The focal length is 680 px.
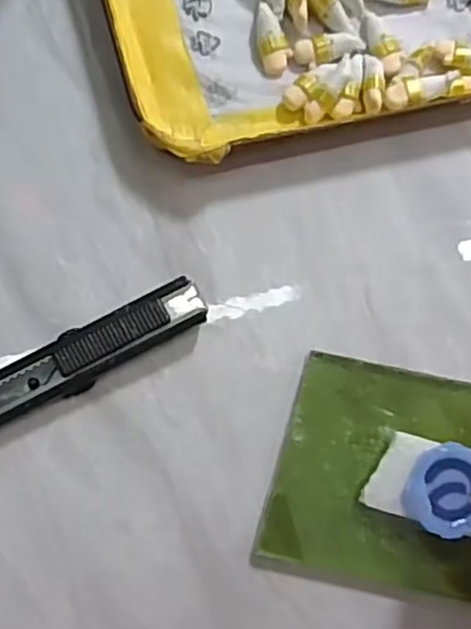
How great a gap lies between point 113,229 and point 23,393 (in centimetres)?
5.9

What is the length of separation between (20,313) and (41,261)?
0.018m

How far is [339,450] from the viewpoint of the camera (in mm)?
208

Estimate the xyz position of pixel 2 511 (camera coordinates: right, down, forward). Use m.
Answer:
(-0.070, 0.059, 0.193)

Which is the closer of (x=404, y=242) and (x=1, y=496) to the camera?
(x=1, y=496)

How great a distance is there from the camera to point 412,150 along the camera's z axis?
9.21 inches

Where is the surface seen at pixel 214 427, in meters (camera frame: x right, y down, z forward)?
(-0.007, 0.035, 0.209)

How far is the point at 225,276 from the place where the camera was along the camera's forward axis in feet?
0.708

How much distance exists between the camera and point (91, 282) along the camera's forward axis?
20.9cm

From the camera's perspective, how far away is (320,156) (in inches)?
8.97

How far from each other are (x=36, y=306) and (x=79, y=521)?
6.7 cm

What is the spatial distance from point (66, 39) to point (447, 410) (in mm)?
166

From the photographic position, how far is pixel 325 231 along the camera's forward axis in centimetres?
22.5

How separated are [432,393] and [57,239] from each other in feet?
0.412

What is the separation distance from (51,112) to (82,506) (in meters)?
0.123

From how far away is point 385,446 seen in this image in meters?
0.209

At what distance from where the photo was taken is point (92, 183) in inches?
8.43

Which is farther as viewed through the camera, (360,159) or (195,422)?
(360,159)

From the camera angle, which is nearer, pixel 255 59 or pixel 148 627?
pixel 148 627

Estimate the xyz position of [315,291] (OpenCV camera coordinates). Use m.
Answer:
(0.025, -0.007, 0.221)

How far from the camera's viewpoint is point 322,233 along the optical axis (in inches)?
8.82
